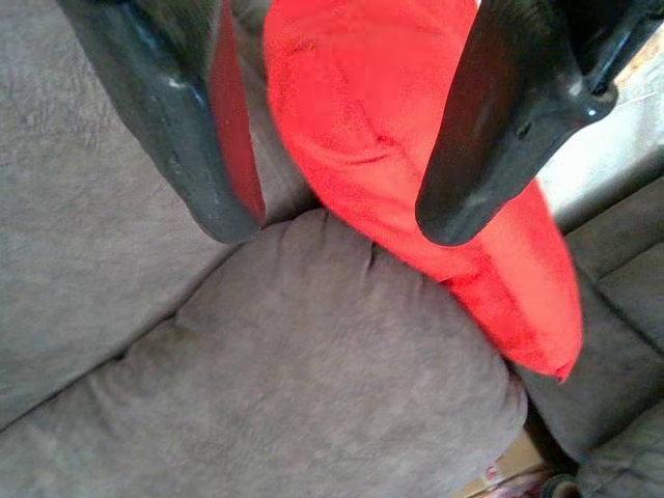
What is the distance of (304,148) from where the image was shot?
17.5cm

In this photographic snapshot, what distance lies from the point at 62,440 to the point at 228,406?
0.529 ft

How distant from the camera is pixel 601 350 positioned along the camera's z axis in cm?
78.1

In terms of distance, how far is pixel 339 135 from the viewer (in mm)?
162

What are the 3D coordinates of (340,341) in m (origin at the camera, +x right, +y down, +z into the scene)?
(0.003, 0.057, 0.250)

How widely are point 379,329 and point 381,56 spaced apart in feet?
0.499

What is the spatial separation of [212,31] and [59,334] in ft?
0.989

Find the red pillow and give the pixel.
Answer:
(415, 176)

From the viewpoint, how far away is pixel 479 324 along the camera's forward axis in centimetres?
32.6

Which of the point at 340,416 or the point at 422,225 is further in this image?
the point at 340,416

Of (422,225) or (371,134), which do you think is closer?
(422,225)

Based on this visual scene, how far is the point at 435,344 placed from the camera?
0.262 meters

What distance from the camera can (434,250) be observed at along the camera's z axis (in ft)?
0.748

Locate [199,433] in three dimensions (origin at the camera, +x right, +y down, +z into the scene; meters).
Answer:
(-0.091, 0.123, 0.272)

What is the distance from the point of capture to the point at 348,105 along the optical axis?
15.7 centimetres

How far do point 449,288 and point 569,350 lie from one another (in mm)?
135

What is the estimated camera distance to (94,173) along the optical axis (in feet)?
0.739

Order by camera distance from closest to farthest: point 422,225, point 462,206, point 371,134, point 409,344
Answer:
point 462,206 < point 422,225 < point 371,134 < point 409,344
